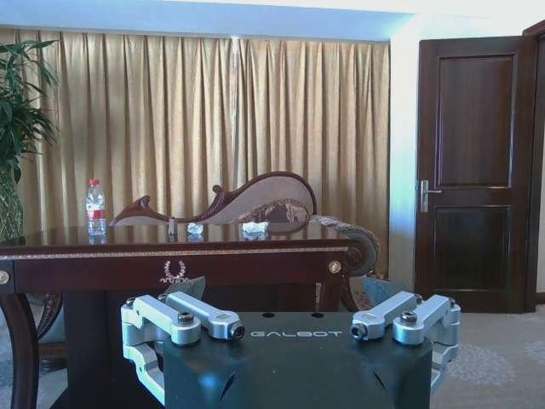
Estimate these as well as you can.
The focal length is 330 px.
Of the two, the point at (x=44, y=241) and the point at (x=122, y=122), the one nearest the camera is the point at (x=44, y=241).
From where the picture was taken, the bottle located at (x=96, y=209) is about 4.0 feet away.
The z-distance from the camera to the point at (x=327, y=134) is 10.8 feet.
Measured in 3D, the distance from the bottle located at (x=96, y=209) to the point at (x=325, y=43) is 9.3 feet.
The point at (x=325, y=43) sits 10.6 feet from the camera.
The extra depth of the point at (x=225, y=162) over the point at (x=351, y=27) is 1.4 feet.
